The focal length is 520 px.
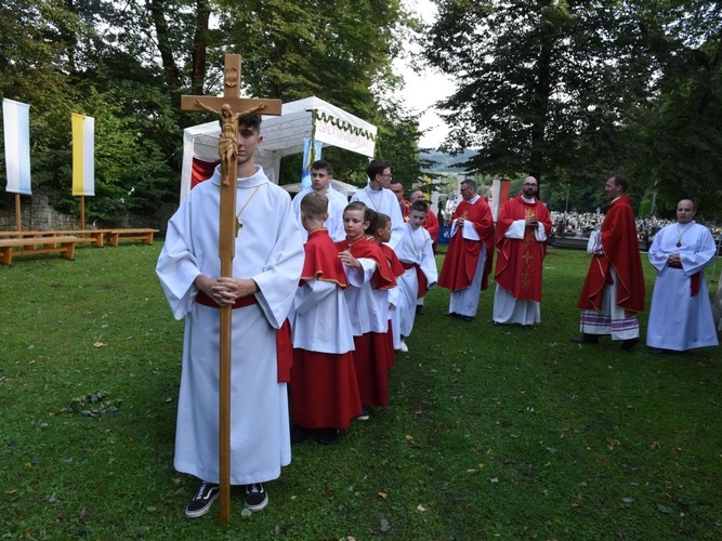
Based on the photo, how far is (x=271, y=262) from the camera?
117 inches

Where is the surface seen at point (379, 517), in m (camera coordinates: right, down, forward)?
(0.11, 1.48, 3.08)

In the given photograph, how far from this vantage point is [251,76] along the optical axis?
58.2 feet

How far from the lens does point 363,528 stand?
9.76 ft

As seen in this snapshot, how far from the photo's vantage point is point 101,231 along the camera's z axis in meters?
14.5

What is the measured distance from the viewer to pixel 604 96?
1772 cm

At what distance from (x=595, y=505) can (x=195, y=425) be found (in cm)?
255

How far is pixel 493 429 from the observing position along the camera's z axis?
438 cm

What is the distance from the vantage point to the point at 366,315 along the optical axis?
4333mm

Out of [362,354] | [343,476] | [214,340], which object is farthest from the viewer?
[362,354]

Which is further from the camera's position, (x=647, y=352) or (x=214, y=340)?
(x=647, y=352)

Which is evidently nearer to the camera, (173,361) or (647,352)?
(173,361)

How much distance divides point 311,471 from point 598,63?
19711 mm

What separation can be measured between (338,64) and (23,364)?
1620 centimetres

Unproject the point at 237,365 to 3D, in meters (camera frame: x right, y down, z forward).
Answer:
(-0.69, 0.53, 2.90)

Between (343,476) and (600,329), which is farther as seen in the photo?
(600,329)

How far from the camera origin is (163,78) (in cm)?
2075

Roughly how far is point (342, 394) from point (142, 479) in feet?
4.63

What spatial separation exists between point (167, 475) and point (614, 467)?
10.4 feet

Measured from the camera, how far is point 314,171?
16.6ft

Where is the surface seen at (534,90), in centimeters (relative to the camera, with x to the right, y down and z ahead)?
(662, -688, 1954)

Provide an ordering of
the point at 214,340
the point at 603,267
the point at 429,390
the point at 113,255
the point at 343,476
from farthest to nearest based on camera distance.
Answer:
the point at 113,255
the point at 603,267
the point at 429,390
the point at 343,476
the point at 214,340

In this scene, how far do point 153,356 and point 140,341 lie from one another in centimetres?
65
